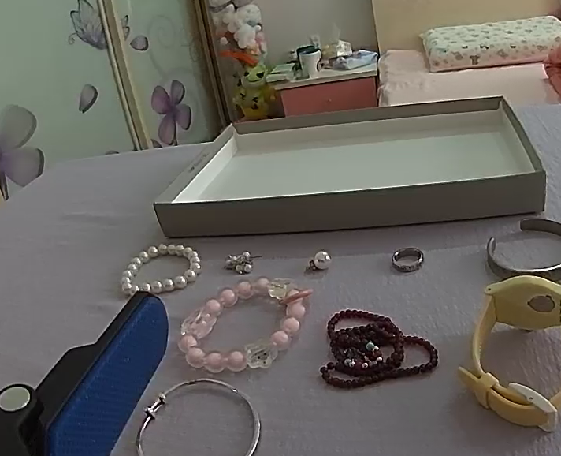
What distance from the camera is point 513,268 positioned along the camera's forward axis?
0.902 feet

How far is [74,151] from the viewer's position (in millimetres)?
1446

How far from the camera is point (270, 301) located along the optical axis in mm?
320

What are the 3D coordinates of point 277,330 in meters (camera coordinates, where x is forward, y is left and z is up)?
(0.293, 0.003, -0.063)

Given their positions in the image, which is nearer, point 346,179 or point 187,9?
point 346,179

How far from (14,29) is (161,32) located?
878 millimetres

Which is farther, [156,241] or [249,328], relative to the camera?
[156,241]

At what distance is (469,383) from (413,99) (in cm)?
149.0

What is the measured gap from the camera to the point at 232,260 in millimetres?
364

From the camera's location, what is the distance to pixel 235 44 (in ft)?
7.192

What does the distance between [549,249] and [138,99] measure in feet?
5.659

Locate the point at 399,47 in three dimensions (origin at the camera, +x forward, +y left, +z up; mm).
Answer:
(2142, -551, 851)

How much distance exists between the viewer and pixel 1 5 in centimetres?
109.5

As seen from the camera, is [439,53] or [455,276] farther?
[439,53]

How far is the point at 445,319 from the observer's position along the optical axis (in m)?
0.266

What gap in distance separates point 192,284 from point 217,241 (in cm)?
5.9

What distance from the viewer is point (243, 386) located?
0.259 meters

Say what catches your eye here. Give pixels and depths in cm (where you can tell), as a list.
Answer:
- pink bead bracelet [246, 324]
- silver bangle [201, 432]
- yellow watch [521, 361]: 22.1 cm
- pearl bracelet [160, 268]
- empty grey tray [339, 212]: 36.7 cm
- bed [489, 85]
